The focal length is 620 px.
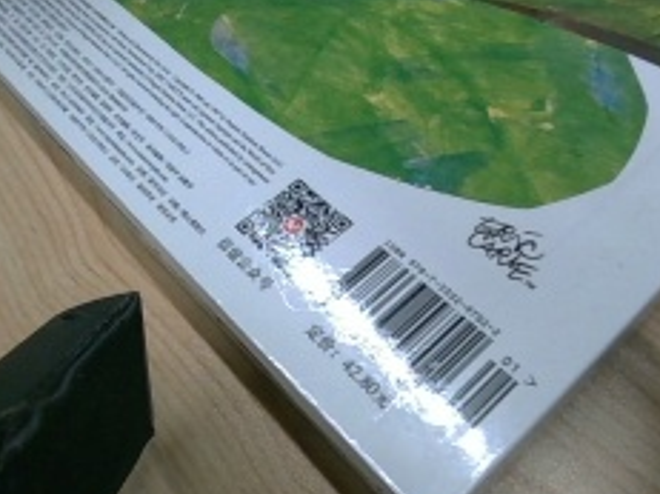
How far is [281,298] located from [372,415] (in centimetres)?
2.4

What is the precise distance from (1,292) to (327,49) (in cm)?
7.8

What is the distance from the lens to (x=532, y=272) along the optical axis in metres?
0.094

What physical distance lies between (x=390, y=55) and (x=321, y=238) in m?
0.043

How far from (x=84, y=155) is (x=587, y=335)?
95 millimetres

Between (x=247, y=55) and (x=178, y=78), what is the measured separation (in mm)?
15

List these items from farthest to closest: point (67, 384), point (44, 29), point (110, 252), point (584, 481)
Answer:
1. point (44, 29)
2. point (110, 252)
3. point (584, 481)
4. point (67, 384)

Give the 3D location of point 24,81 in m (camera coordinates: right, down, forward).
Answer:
(-0.064, -0.035, 0.135)

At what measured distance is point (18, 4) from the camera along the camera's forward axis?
0.490 ft

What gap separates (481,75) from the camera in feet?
0.380

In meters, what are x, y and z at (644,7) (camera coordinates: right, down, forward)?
(0.062, -0.047, 0.121)

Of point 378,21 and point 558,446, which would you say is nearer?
point 558,446

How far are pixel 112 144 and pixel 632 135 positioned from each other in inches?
3.72

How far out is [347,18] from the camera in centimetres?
12.9

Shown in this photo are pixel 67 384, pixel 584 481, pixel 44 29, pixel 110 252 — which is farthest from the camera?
pixel 44 29

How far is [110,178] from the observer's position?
0.116 m

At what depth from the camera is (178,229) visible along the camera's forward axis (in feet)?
0.353

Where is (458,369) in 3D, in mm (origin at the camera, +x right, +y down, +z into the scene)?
(18, 18, 87)

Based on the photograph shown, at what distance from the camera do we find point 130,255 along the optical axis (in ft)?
0.399

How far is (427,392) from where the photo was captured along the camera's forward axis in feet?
0.282

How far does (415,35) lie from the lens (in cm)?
12.4

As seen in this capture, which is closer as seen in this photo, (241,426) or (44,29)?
(241,426)
